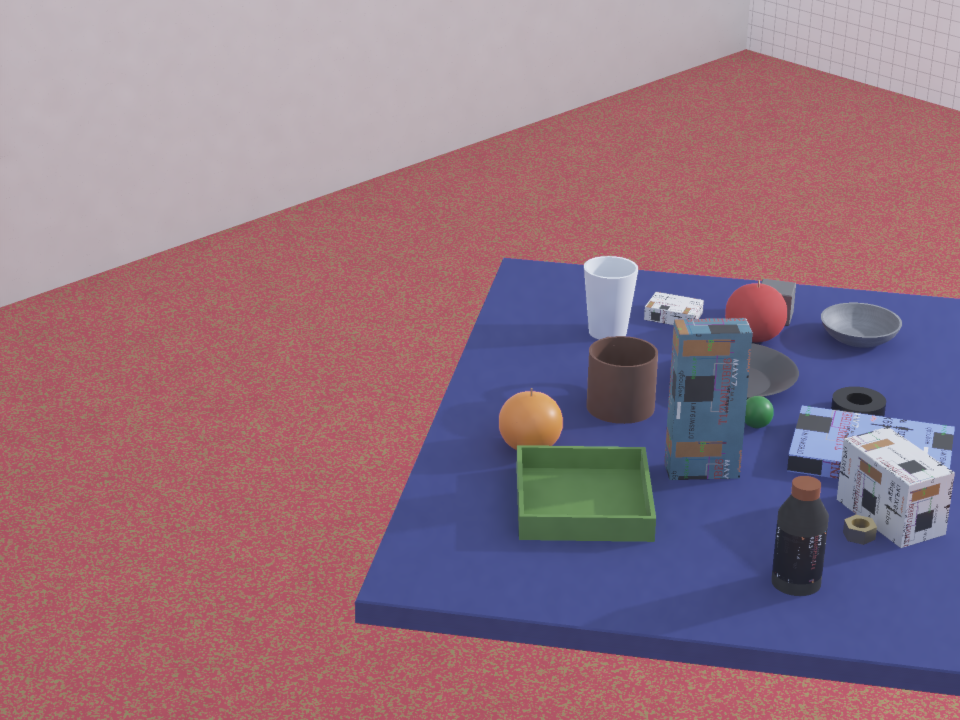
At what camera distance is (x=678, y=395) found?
225.1 centimetres

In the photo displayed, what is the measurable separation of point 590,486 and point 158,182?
2.70 metres

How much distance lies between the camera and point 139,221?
4.75 meters

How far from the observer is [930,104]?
589.1 centimetres

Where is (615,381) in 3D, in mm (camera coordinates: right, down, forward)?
(165, 26, 2398)

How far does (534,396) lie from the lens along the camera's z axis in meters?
2.33

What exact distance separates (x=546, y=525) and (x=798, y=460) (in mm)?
340

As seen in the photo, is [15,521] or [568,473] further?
[15,521]

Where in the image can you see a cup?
(609,295)

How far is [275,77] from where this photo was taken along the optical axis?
491.6cm

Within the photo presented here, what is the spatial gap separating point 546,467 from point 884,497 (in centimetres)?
39.5

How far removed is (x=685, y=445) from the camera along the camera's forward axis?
2.28 metres

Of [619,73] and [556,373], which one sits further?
[619,73]

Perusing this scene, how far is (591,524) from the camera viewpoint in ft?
7.12

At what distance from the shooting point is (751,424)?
2.40 m

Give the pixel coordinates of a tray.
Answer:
(584, 494)

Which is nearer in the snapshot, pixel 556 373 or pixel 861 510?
pixel 861 510

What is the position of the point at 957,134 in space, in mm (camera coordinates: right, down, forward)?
(1378, -651, 5664)

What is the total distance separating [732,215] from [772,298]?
2.54 meters
